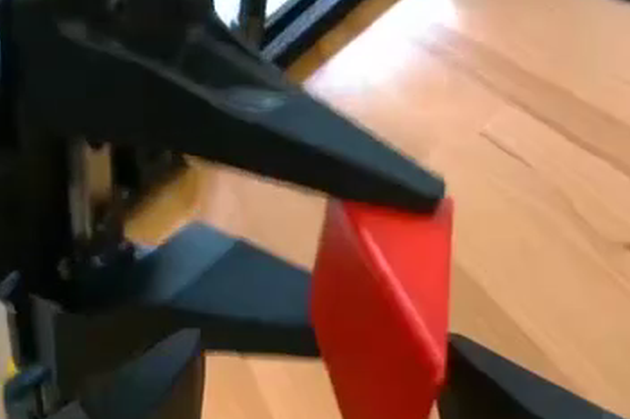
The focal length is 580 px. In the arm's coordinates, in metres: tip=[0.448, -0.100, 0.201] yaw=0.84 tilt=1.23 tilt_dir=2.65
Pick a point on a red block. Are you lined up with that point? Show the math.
Red block: pixel (378, 299)
Spot straight below the gripper: below the image
Error right in the image ≈ 0.018 m
Error up in the image ≈ -0.002 m
Image right, in the arm's axes = (cos(yaw), sin(yaw)) = (cos(0.84), sin(0.84)) = (0.667, 0.745)
Image up, in the arm's axes = (-sin(yaw), cos(yaw)) = (-0.745, 0.667)
Move = error right · image right + error up · image up = 0.018 · (0.667, 0.745) + (-0.002) · (-0.745, 0.667) = (0.013, 0.012) m
Goal = tip + move = (0.448, -0.100) + (0.013, 0.012) = (0.461, -0.088) m
Length of the move = √(0.013² + 0.012²) = 0.018 m
Lined up (within 0.02 m)? 0.018 < 0.02, so yes
